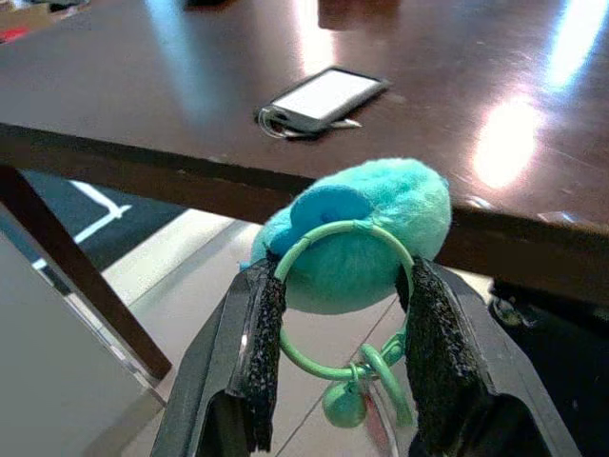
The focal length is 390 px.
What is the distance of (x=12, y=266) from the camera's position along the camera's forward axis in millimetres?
512

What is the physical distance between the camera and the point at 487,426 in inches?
2.81

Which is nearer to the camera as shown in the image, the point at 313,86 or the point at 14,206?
the point at 313,86

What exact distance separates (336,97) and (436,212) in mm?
200

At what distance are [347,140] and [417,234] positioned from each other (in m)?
0.152

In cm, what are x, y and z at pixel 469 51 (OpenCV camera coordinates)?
(14.2, -15.0, 33.2)

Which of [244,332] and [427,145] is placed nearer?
[244,332]

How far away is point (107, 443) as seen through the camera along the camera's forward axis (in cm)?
76.1

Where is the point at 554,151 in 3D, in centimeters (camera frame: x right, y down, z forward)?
(13.8, -4.1, 21.3)

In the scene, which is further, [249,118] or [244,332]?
[249,118]

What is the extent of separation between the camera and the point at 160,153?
268 millimetres

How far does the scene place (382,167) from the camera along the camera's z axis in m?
0.116

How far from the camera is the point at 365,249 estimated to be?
0.105 meters

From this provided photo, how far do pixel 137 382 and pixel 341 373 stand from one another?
801 millimetres

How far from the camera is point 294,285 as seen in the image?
0.359 feet

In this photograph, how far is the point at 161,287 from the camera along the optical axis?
1.091 m

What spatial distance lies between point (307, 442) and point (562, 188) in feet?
2.428
